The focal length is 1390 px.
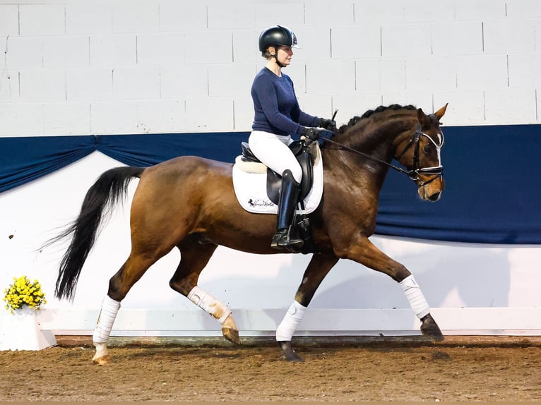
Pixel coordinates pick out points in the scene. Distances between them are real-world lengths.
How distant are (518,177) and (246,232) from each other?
9.91 feet

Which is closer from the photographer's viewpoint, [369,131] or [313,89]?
[369,131]

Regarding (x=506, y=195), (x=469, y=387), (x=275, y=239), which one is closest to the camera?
(x=469, y=387)

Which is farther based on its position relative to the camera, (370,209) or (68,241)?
(68,241)

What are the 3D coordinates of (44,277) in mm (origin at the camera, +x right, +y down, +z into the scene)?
(-2040, 678, 12508)

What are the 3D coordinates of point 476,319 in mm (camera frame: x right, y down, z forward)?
(1590, 908, 10719)

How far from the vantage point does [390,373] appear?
8.77m

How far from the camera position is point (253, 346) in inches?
449

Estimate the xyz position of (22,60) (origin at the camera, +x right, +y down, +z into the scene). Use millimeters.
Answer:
(-2269, -1301, 12687)

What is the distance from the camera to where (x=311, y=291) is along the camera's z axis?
998 cm

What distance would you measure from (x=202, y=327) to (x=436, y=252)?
213 centimetres

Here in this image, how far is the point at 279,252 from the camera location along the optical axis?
9867 mm

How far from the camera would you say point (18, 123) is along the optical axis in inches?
502

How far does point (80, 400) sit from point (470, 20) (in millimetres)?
5698

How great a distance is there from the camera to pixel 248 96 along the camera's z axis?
484 inches

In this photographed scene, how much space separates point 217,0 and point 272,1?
50 cm

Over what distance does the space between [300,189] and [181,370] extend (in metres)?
1.45

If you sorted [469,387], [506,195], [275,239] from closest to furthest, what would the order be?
[469,387] → [275,239] → [506,195]

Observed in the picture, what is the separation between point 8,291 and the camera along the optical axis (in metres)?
11.1

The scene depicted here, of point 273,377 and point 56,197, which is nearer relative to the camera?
point 273,377

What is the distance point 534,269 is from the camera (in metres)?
11.7

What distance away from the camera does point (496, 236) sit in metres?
11.7

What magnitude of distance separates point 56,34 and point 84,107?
709 mm
